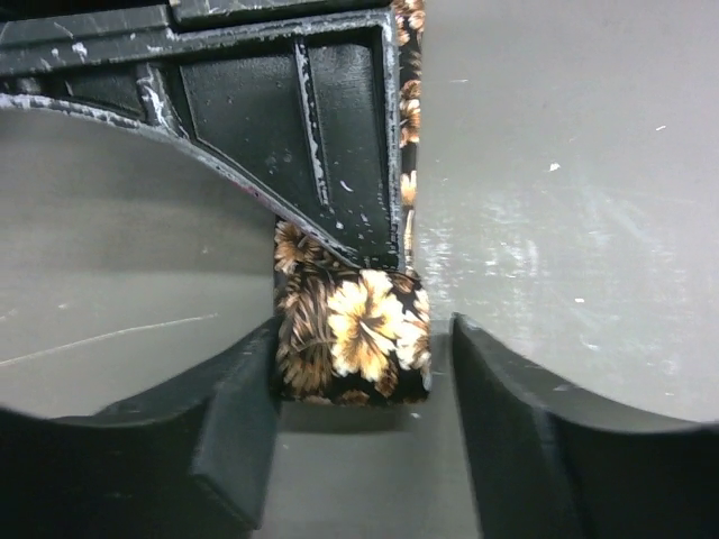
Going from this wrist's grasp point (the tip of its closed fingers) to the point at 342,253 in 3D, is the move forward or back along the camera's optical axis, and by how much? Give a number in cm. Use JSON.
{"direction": "back", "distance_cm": 1.8}

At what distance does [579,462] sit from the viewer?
5.6 cm

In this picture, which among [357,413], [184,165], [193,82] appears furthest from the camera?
[184,165]

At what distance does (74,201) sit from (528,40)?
202mm

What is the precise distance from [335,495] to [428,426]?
0.122 ft

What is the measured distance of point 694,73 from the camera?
189 millimetres

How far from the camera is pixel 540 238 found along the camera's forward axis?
16.6 cm

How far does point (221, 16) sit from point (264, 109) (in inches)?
0.89

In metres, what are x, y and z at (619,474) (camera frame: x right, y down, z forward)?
(0.030, 0.024, 0.052)

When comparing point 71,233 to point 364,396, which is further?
point 71,233

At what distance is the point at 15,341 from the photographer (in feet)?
0.498

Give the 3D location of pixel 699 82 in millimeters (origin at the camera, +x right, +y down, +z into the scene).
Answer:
(145, -81, 188)

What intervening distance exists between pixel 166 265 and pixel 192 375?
0.081 metres

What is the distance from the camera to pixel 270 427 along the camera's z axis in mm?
122

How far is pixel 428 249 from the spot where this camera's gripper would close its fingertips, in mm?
38

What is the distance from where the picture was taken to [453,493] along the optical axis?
0.139m

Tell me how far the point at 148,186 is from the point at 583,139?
6.92 inches

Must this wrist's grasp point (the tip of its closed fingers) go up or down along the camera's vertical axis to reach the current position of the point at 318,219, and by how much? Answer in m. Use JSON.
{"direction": "up", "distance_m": 0.034}

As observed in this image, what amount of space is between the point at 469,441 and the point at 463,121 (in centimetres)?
12.5

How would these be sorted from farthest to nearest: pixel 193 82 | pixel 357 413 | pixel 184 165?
pixel 184 165, pixel 357 413, pixel 193 82

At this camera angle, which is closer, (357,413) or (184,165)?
(357,413)

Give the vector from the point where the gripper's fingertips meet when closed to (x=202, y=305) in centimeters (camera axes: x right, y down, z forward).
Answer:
(-5.9, -0.6, 0.8)

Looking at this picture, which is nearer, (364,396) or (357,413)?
(364,396)

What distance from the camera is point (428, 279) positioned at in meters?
0.161

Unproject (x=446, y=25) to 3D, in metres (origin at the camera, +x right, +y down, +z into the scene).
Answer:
(0.037, -0.110, 0.196)

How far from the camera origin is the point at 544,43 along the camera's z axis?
19.3cm

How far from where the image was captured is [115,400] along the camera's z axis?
0.147m
